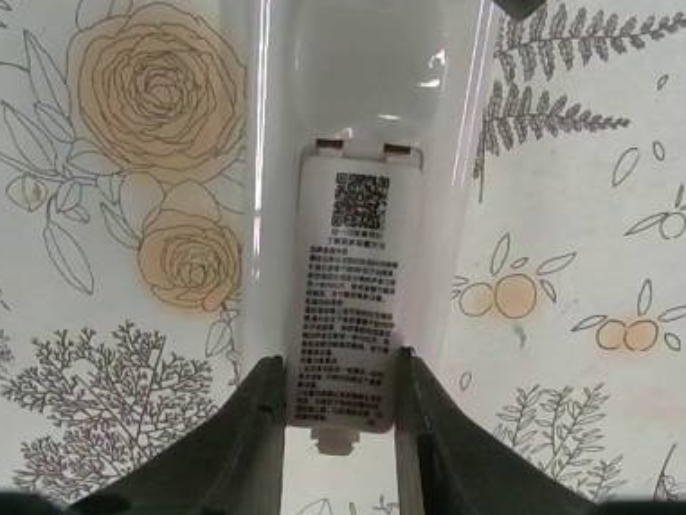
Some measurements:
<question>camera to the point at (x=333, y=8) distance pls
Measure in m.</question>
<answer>0.130</answer>
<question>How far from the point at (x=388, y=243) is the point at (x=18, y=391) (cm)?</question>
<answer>11.9</answer>
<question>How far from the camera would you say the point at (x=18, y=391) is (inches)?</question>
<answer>7.7</answer>
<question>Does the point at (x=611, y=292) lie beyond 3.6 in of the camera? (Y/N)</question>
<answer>Y</answer>
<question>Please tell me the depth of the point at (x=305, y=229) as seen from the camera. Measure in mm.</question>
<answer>141</answer>
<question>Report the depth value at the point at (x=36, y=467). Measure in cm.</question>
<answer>20.7</answer>
